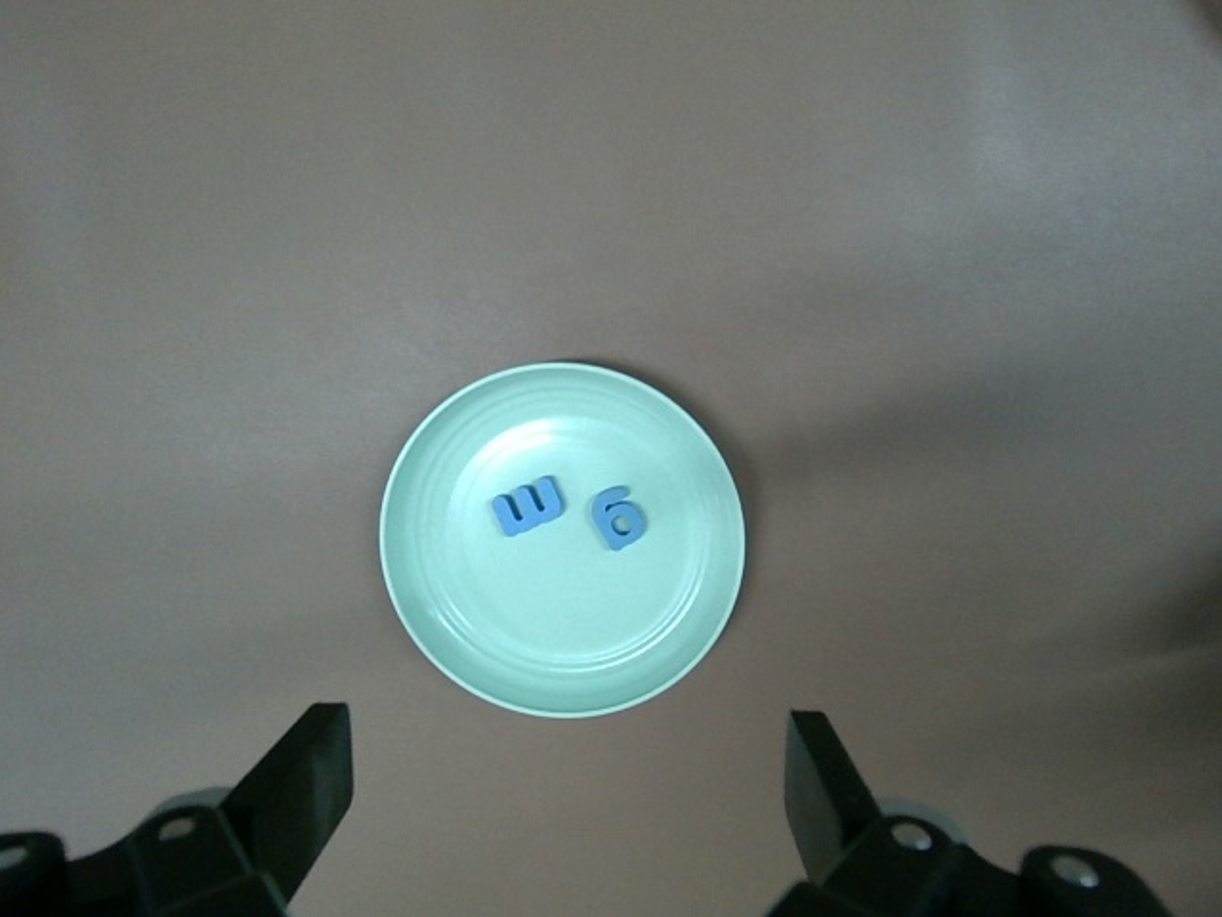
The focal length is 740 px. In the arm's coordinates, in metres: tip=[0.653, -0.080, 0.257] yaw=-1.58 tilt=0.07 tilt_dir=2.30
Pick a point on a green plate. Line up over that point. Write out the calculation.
Green plate: at (566, 543)
Spot straight below the gripper: (621, 517)
Gap right in the image ≈ -0.032 m
Gap up in the image ≈ -0.015 m
Image right, in the arm's axes = (cos(yaw), sin(yaw)) = (cos(-1.58), sin(-1.58)) = (-0.009, -1.000)
Image up, in the arm's axes = (-sin(yaw), cos(yaw)) = (1.000, -0.009)
Move = gap right × image right + gap up × image up = -0.032 × (-0.009, -1.000) + (-0.015) × (1.000, -0.009) = (-0.015, 0.032) m
Goal = tip + move = (0.653, -0.080) + (-0.015, 0.032) = (0.638, -0.048) m
Distance to move = √((-0.015)² + 0.032²) = 0.035 m
Lined up before moving (within 0.02 m)? 0.035 ≥ 0.02, so no
